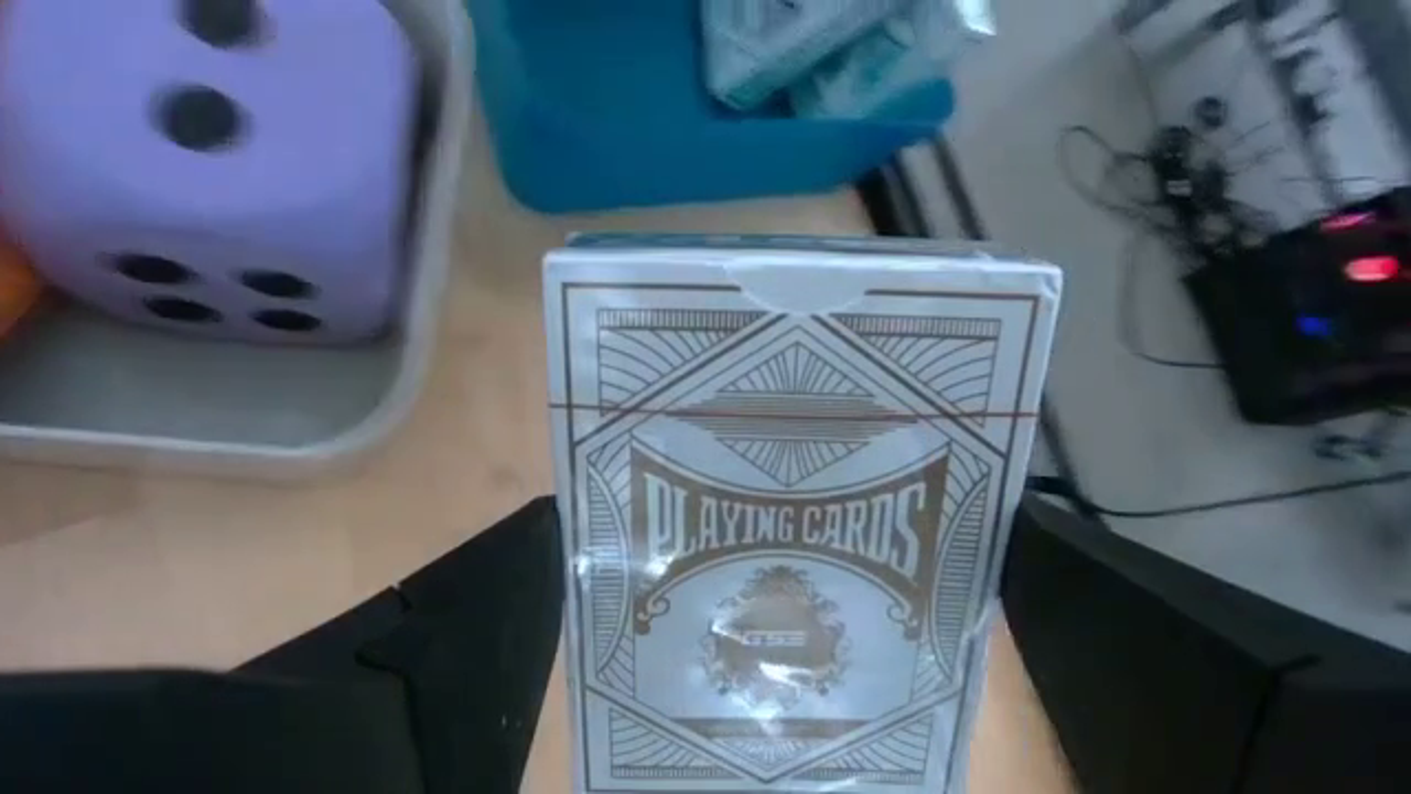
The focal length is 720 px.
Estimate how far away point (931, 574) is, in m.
0.10
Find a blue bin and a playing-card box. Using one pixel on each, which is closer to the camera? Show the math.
Blue bin: at (614, 133), depth ≈ 22.7 cm
Playing-card box: at (796, 376), depth ≈ 9.2 cm
Compare the depths: 9.2 < 22.7
Closer: playing-card box
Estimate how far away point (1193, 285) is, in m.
2.04
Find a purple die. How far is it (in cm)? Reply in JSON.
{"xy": [208, 120], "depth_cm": 15.7}
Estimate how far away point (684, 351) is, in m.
0.09
